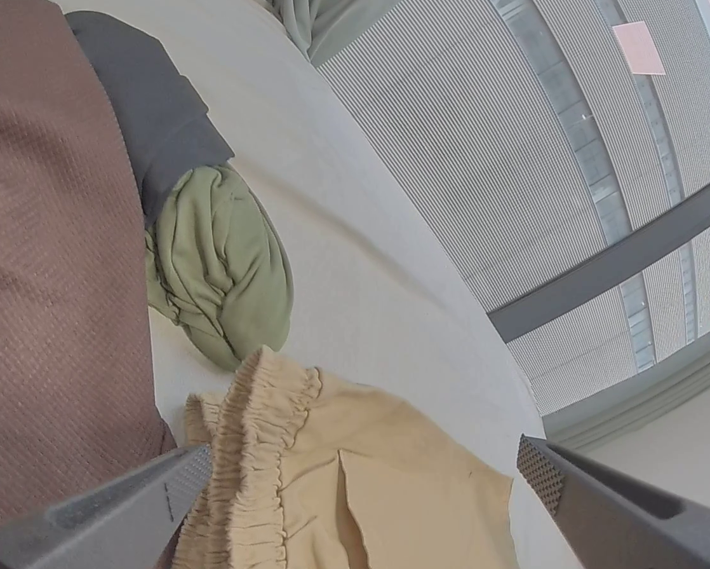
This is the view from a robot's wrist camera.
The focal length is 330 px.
What's the range from the camera to point (251, 380)?
approx. 0.124 m
What distance separates point (564, 119) from the camera?
approx. 1.024 m
Which is nearer in depth, point (264, 451) or point (206, 344)?
point (264, 451)
Check: point (629, 275) nearer than 2 m to camera?
yes
Identify whichever of point (207, 249) and point (69, 166) lies farther from the camera.
point (207, 249)
how far is it point (207, 249) to point (629, 275)
approx. 1.570 m
How far does point (206, 344) sit from point (564, 119)?
approx. 1.380 m
